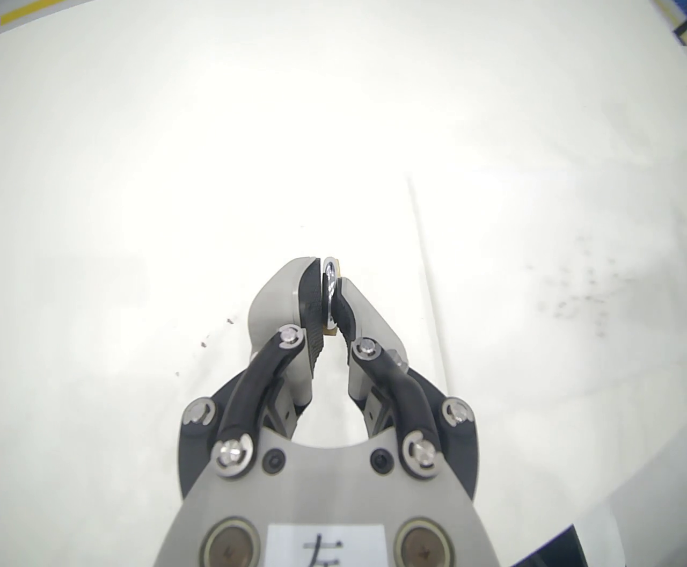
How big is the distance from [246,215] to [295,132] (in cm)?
8.0

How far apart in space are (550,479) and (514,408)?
0.069 meters

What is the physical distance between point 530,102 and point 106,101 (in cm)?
38.6

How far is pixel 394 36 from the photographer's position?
232mm

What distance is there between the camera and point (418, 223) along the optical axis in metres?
0.205

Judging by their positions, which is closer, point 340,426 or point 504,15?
point 340,426

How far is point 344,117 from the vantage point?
212 millimetres

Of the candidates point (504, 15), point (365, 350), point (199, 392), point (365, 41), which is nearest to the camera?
point (365, 350)

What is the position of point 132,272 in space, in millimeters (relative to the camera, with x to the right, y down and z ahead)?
(-141, -8, 174)

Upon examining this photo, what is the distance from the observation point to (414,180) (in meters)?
0.210

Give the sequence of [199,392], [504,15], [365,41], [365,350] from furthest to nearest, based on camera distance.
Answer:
1. [504,15]
2. [365,41]
3. [199,392]
4. [365,350]

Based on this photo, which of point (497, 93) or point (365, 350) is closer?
point (365, 350)

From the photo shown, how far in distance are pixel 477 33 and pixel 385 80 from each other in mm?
134

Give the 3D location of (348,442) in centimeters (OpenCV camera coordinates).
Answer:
(1.0, 11.0, 17.6)

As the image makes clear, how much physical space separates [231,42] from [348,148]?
0.469 ft

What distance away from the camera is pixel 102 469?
0.154m

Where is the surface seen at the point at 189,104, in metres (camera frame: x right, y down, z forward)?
(-0.117, -0.145, 0.198)

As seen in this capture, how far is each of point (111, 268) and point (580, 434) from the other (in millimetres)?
388

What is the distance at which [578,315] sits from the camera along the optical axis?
210 mm

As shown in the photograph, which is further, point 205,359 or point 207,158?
point 207,158

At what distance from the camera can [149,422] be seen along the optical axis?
16.2 cm

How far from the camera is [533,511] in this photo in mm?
184

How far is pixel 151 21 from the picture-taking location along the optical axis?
20.6 cm
